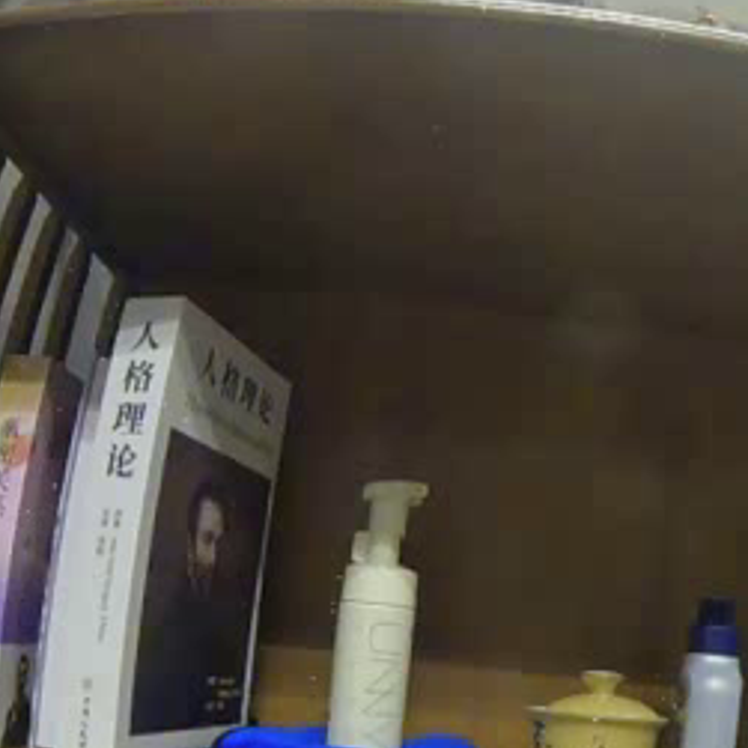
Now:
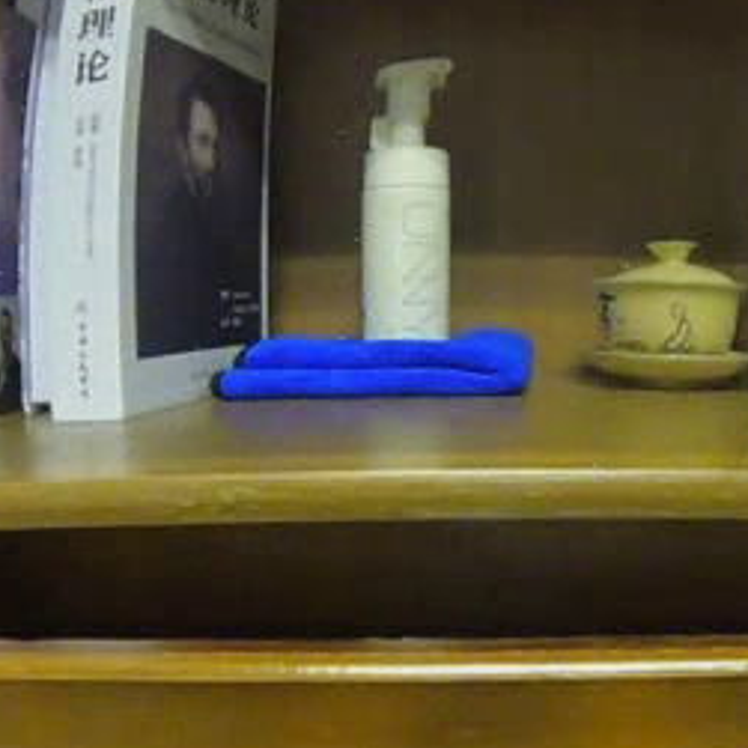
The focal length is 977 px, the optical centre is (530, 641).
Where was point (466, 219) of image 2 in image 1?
[429, 631]
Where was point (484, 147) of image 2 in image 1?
[456, 550]
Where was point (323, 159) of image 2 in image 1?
[316, 548]
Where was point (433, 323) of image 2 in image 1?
[387, 733]
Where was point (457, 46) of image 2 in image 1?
[443, 448]
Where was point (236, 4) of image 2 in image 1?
[252, 400]
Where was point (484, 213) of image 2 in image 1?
[449, 617]
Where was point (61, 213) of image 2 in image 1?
[80, 593]
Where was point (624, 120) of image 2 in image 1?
[582, 537]
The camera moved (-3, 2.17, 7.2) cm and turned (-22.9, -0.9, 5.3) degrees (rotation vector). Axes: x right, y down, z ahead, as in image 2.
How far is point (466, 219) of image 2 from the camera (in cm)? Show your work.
Same point in image 1: (429, 631)
Lens distortion: too large to triangulate
Depth by eye ≈ 52.2 cm
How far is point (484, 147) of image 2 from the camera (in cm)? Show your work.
Same point in image 1: (456, 550)
Lens distortion: too large to triangulate
Depth by eye ≈ 50.5 cm
